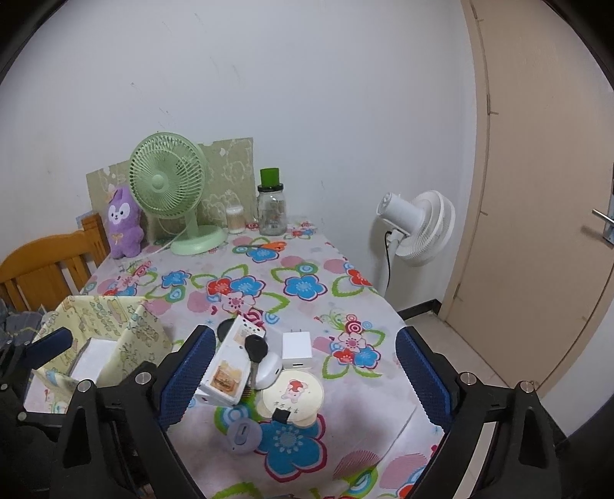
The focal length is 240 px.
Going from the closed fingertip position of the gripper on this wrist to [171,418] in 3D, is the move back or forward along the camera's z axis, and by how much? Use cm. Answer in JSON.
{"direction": "back", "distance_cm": 6.9}

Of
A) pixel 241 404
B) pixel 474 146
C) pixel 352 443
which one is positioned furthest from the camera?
pixel 474 146

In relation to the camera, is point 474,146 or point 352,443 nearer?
point 352,443

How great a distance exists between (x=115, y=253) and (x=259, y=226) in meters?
0.47

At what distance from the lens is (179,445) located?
0.17 meters

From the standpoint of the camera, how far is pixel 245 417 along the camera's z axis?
0.22m

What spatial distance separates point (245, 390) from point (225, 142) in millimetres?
661

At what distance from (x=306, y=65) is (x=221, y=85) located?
273 millimetres

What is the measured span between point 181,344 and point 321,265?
322 mm

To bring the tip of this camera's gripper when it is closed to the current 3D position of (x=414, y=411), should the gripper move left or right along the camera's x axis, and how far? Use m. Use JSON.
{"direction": "right", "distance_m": 0.126}

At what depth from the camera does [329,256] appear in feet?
1.80

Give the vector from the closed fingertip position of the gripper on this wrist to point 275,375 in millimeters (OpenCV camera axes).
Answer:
(-35, 94, 120)

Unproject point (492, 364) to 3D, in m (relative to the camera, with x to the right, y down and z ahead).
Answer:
(1.049, 0.567, 0.918)

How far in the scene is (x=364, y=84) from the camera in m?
0.62

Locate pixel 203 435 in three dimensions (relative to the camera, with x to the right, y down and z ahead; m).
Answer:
(-0.113, 0.192, 0.192)

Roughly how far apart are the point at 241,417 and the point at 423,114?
3.539ft

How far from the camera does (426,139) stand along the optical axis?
78.7cm

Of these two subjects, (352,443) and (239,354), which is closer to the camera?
(352,443)

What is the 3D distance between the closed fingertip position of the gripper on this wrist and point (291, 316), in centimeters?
24.9

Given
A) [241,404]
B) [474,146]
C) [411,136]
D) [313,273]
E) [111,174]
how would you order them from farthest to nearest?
1. [474,146]
2. [411,136]
3. [111,174]
4. [313,273]
5. [241,404]

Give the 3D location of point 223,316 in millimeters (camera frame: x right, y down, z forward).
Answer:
(-133, 89, 366)

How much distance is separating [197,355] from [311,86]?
2.583ft

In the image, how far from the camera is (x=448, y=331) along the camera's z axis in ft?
4.00

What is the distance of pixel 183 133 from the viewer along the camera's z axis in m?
0.56

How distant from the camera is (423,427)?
0.19 m

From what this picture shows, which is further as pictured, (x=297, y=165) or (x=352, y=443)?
(x=297, y=165)

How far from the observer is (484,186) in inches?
33.93
